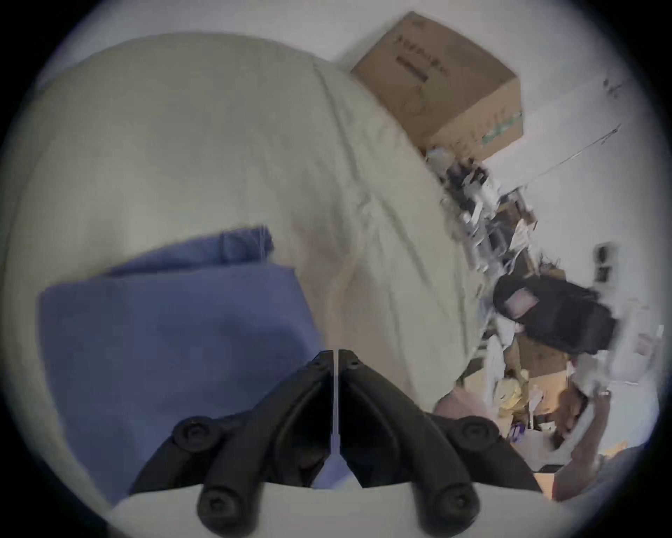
* **far object the surface at x=293, y=303 vs the surface at x=485, y=151:** the surface at x=485, y=151
* **front-most of the surface at x=388, y=214, the surface at x=450, y=271:** the surface at x=388, y=214
* **measured depth of the surface at x=228, y=224:** 144mm
* **camera range to the surface at x=274, y=135:** 204mm
* **measured depth of the surface at x=440, y=407:** 222mm
* **the surface at x=440, y=407–the surface at x=388, y=214 distance:** 302mm
* **range the surface at x=293, y=303 to the surface at x=228, y=224:** 83mm
